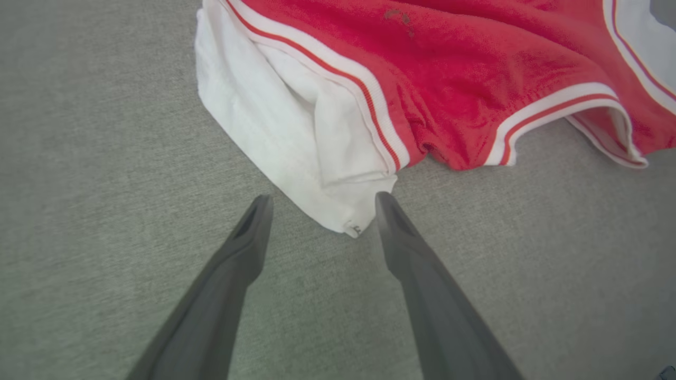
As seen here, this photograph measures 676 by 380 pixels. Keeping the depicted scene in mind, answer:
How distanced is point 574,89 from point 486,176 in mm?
64

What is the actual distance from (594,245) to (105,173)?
0.28m

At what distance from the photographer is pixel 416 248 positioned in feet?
0.25

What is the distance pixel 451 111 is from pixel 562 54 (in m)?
0.07

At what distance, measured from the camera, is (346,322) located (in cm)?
12.4

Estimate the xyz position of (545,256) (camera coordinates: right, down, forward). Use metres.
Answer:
(0.122, 0.043, 0.146)

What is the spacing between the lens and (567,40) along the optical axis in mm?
155

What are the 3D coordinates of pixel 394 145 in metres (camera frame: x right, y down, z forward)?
(0.031, -0.020, 0.136)

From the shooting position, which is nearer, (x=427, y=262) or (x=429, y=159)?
(x=427, y=262)

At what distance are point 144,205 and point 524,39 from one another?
8.35 inches

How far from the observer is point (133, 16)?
0.16 m

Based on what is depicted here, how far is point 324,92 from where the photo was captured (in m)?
0.13

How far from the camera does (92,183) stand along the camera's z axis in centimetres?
12.5

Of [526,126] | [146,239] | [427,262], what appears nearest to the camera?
[427,262]

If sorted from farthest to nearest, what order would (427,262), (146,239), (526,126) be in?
(526,126), (146,239), (427,262)

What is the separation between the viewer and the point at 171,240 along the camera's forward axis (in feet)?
0.40

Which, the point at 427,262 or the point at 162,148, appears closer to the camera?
the point at 427,262

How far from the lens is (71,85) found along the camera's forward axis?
0.14 metres

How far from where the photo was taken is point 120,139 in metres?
0.13

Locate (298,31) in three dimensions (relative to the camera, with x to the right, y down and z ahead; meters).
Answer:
(-0.021, -0.084, 0.143)

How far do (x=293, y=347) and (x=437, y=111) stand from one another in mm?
143

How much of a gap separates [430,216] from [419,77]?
0.08m
